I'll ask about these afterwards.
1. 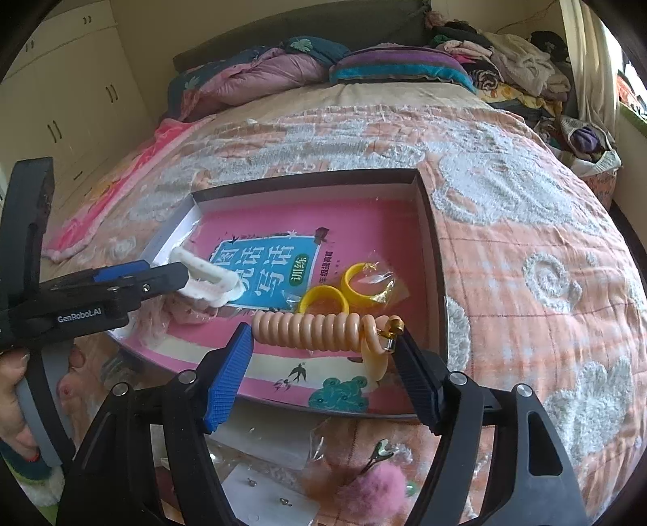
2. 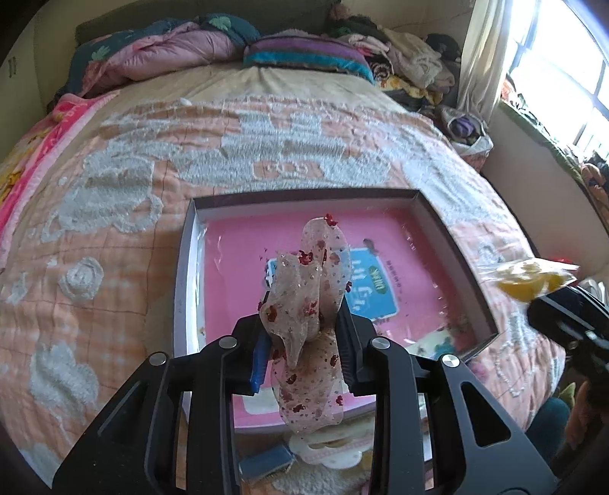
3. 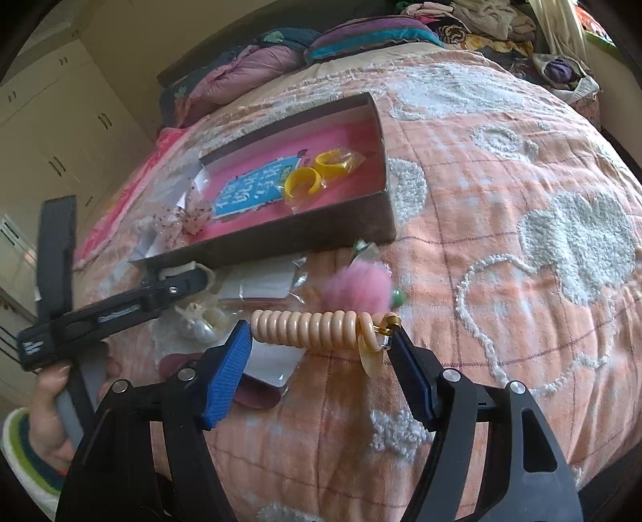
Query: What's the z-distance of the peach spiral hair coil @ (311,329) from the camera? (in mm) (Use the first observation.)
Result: 107
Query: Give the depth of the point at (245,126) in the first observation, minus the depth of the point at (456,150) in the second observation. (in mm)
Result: -550
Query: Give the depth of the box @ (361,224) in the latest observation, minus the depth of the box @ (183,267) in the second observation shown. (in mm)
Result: -37
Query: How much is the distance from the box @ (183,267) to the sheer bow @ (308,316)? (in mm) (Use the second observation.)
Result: 148
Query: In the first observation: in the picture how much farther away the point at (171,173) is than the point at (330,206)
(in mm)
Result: 236
